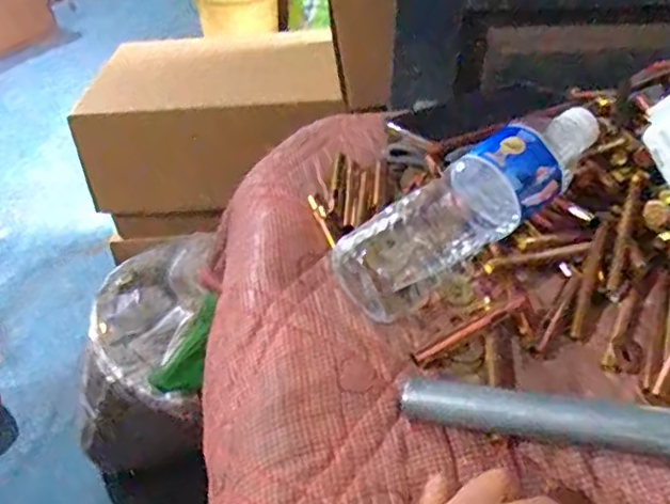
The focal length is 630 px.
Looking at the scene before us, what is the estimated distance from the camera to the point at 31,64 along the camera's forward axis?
1697 millimetres

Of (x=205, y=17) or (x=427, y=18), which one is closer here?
(x=427, y=18)

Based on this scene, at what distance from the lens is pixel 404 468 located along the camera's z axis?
33.6 cm

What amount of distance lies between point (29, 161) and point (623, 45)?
1.242m

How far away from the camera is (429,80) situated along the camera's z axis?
28.85 inches

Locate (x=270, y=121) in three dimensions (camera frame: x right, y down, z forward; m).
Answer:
(-0.089, -0.180, 0.867)

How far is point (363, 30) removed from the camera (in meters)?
0.760

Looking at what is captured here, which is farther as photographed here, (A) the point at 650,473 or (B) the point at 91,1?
(B) the point at 91,1

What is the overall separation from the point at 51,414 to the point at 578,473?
0.793 metres

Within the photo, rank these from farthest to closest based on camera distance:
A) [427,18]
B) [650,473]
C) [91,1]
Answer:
[91,1] → [427,18] → [650,473]

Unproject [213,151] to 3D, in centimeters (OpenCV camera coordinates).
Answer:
(-16.9, -14.1, 88.1)

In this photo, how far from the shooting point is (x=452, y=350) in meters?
0.392

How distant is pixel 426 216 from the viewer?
1.460 ft

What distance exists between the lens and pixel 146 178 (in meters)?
0.891

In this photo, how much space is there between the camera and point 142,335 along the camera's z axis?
840 mm

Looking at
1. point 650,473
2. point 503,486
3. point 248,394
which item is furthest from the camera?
point 248,394

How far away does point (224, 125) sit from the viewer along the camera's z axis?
864 millimetres

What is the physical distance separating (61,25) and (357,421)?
201.9 cm

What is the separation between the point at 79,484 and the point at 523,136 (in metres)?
0.783

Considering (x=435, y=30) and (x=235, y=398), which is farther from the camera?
(x=435, y=30)

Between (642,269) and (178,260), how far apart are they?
0.653 m

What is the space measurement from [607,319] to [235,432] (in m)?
0.254

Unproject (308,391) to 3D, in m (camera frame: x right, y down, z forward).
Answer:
(-0.015, 0.082, 0.371)
